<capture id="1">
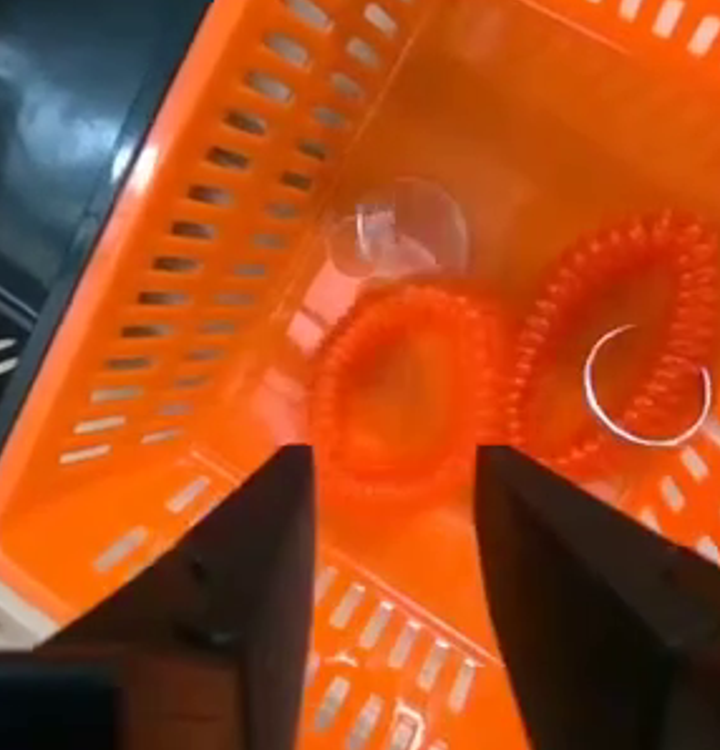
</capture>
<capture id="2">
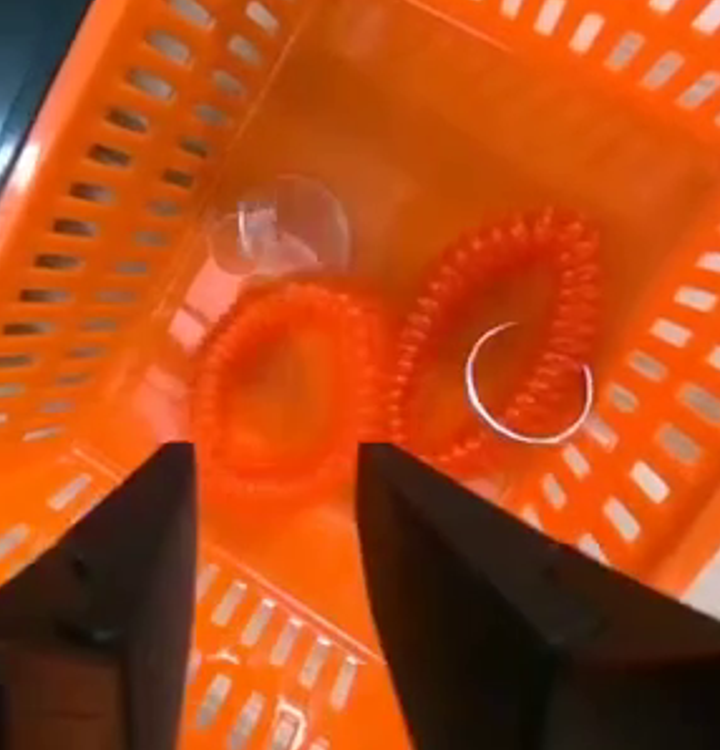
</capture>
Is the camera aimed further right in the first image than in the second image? no
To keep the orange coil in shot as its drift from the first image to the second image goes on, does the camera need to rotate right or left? left
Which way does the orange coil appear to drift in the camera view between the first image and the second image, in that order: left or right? left
